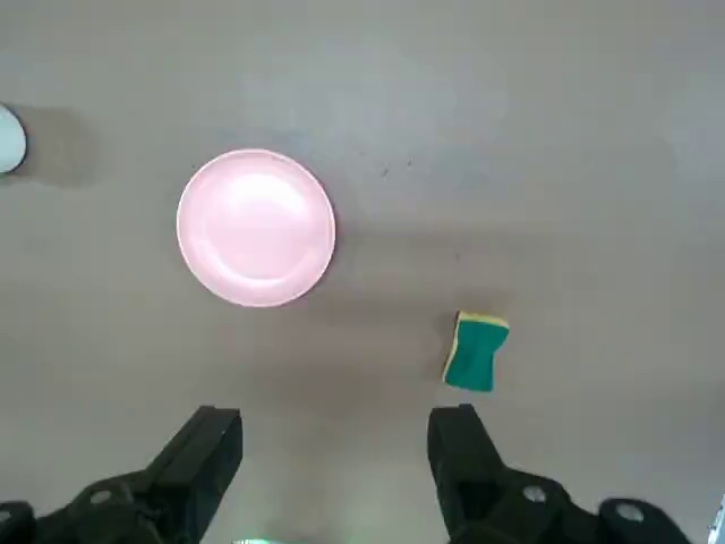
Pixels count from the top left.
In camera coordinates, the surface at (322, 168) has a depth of 0.56 metres.
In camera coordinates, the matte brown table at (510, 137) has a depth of 0.55 metres.
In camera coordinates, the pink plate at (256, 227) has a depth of 0.57 metres.
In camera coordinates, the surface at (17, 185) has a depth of 0.56 metres.
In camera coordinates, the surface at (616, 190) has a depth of 0.57 metres.
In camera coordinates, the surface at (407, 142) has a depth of 0.55 metres.
